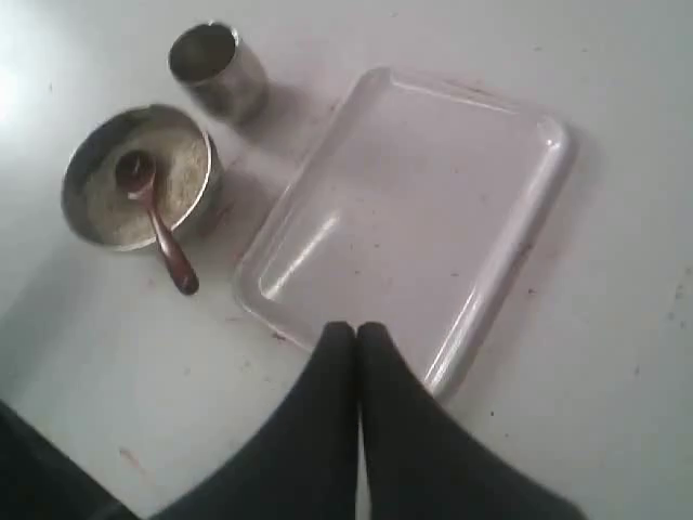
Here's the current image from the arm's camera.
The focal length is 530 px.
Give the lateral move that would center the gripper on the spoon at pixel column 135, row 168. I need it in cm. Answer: 18.1 centimeters to the left or so.
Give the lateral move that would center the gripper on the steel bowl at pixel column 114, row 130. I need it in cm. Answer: 20.4 centimeters to the left or so.
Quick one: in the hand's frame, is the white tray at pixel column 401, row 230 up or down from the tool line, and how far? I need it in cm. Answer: The gripper should go 8.0 centimeters down.
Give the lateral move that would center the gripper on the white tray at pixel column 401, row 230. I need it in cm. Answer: 5.1 centimeters to the right or so.
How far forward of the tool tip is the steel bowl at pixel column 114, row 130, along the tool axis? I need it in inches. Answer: 15.4 inches from the fingertips.
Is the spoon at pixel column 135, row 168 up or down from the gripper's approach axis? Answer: Move the gripper down.
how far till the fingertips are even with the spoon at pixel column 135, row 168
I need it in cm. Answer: 36.9 centimeters ahead.
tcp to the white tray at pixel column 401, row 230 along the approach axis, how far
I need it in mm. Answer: 319 millimeters forward.
